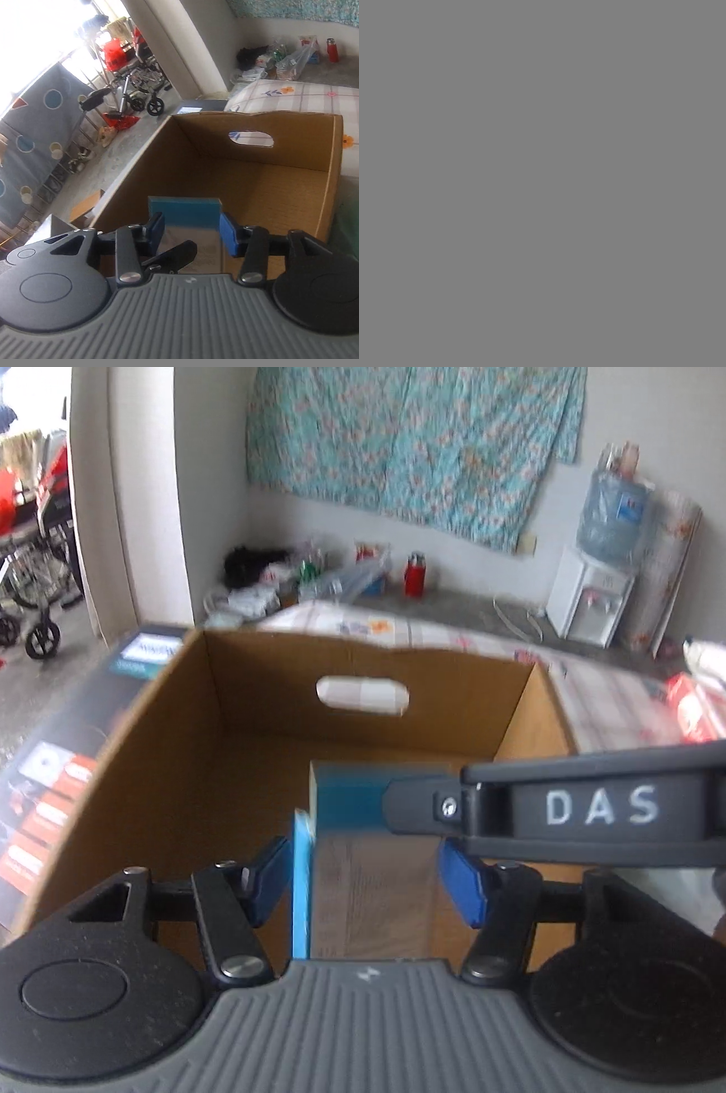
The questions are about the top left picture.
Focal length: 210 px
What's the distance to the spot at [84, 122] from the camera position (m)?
Around 2.188m.

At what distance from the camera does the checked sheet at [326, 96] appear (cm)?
Around 37.0cm.

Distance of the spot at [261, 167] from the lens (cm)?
Around 34.5cm.

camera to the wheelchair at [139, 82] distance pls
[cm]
Around 163.5cm.

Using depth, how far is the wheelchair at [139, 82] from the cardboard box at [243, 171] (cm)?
Around 158.7cm.

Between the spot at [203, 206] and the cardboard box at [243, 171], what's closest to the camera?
The spot at [203, 206].

